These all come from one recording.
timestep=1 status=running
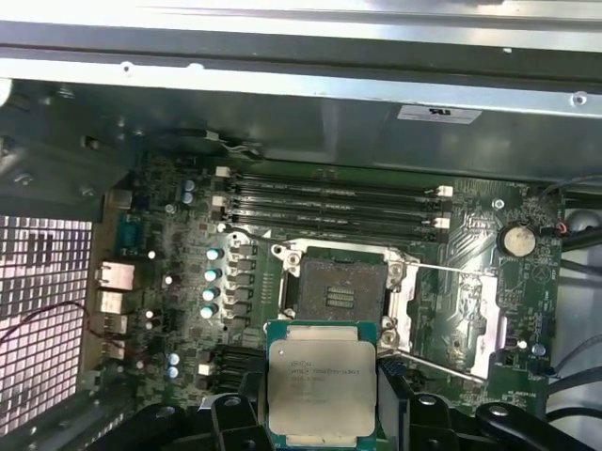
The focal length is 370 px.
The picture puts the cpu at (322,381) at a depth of 14.9 cm.
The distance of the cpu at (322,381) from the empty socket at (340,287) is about 11.3 cm.
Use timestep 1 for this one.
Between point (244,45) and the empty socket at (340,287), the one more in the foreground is point (244,45).
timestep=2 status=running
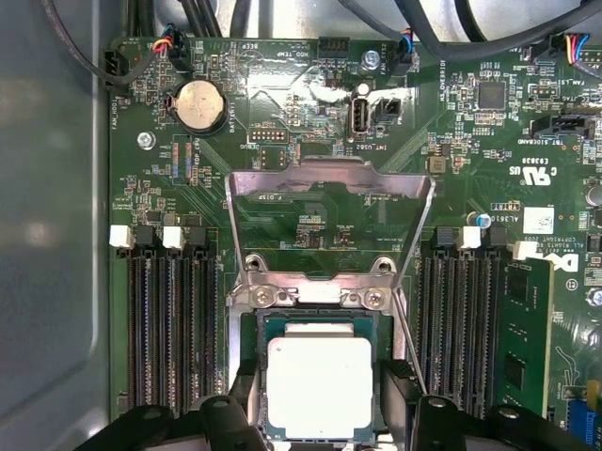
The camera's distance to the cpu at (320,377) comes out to 15.2 cm.
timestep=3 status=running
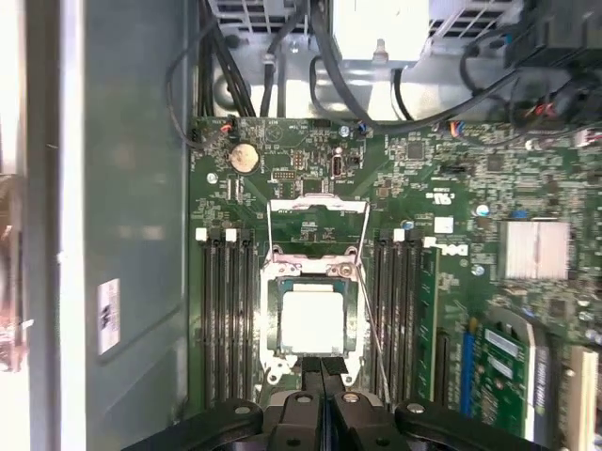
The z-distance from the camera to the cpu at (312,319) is 26.9 cm.
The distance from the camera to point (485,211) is 27.1 cm.
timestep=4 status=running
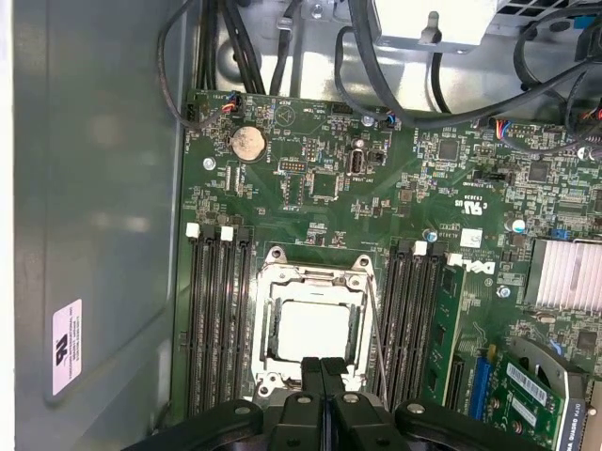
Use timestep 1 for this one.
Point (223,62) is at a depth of 11.7 cm.
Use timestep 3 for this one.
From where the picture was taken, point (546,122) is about 26.8 cm away.
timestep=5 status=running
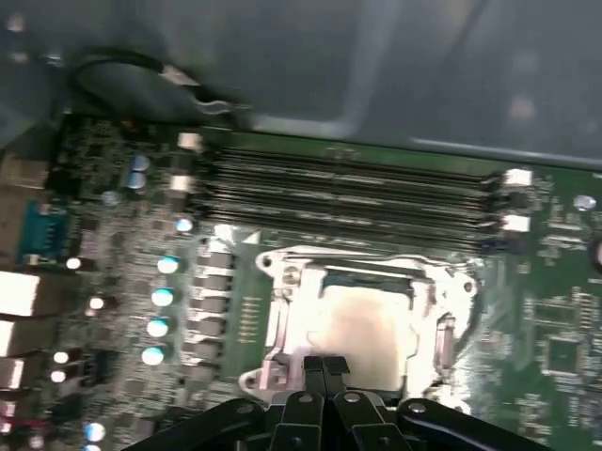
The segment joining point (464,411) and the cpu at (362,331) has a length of 5.9 cm.
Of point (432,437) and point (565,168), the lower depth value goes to point (432,437).
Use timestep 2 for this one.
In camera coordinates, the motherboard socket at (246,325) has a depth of 16.1 cm.
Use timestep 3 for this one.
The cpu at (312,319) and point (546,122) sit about 22.2 cm from each other.
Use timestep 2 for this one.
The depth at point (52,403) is 13.0 cm.
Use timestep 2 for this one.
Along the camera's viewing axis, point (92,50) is 15.0 cm out.
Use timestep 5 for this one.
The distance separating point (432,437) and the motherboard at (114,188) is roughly 17.5 cm.
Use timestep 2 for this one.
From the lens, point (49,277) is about 12.8 cm away.
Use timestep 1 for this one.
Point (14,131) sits 14.3 cm from the camera.
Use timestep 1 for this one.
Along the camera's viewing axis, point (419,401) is 11.2 cm out.
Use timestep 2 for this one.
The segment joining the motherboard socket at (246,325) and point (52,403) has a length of 7.5 cm.
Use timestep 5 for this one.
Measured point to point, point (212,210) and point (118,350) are 8.1 cm apart.
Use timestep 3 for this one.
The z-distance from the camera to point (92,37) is 14.4 cm.
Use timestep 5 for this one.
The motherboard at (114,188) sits 18.8 cm from the camera.
